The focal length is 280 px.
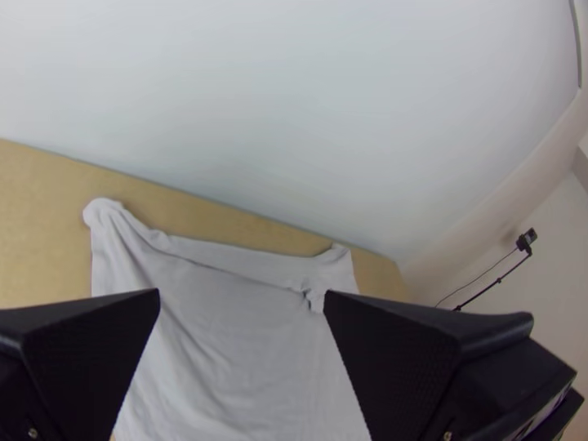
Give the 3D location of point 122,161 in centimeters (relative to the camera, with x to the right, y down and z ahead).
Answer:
(-29.8, -10.8, 42.6)

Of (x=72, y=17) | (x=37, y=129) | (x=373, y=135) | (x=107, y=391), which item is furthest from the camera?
(x=373, y=135)

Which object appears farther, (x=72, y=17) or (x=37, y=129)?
(x=37, y=129)

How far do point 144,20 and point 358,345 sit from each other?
1.361 ft

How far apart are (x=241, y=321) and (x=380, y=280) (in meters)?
0.56

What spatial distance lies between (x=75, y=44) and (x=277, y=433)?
633 mm

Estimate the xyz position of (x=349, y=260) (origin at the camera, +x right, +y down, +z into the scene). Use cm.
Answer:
(14.3, 10.2, 71.2)

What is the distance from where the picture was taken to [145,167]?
0.46 m

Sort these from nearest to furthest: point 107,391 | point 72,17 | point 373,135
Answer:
point 107,391
point 72,17
point 373,135

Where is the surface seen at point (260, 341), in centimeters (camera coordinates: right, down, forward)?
(-4.7, 19.2, 41.7)

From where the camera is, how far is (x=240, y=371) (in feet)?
1.18

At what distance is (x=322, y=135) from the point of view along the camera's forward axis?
0.53m

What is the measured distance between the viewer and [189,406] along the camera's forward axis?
27.7 centimetres

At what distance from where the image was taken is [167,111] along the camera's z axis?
38.9 centimetres

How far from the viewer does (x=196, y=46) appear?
32.5 centimetres

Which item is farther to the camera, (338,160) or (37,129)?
(338,160)

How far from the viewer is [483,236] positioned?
4.281 feet

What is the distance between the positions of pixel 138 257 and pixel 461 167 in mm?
864

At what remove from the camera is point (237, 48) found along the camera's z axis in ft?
1.14

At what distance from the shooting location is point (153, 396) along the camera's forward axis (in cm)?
25.5

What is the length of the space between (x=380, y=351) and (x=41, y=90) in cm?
50.0

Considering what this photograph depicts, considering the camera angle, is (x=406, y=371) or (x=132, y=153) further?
(x=132, y=153)

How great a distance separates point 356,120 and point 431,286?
5.035 ft
